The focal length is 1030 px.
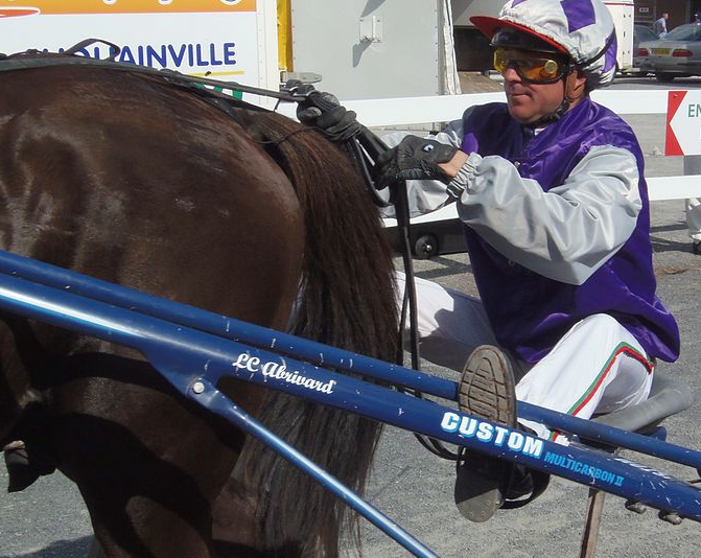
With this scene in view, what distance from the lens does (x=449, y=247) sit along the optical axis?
7441 millimetres

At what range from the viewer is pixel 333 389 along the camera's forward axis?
188 cm

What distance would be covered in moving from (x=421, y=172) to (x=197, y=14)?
164 inches

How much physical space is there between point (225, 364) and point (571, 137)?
1.23 m

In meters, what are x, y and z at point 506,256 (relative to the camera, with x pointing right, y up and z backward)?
(0.37, 0.05, -2.46)

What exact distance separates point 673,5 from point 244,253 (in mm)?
46124

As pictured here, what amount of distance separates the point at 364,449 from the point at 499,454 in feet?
2.21

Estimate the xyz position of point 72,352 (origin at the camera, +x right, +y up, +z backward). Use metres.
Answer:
(-0.51, -0.14, -1.90)

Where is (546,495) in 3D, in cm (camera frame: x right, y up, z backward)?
(72, -80, -380)

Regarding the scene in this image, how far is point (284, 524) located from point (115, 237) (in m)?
0.92

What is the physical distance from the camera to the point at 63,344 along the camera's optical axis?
190 centimetres

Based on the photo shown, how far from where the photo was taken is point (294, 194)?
7.31 feet

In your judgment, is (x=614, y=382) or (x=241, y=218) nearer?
(x=241, y=218)

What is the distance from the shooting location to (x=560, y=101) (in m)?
2.63

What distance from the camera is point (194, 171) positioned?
2010 millimetres

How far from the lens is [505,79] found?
2.70 m

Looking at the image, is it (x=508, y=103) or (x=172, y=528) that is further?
(x=508, y=103)

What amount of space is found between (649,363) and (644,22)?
43928 millimetres

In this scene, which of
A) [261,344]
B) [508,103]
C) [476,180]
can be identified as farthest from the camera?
[508,103]

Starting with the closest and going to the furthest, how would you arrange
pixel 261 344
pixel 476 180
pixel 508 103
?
1. pixel 261 344
2. pixel 476 180
3. pixel 508 103

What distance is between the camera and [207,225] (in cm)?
199

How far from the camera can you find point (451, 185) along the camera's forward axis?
2.36 meters

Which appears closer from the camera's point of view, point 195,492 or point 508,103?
point 195,492
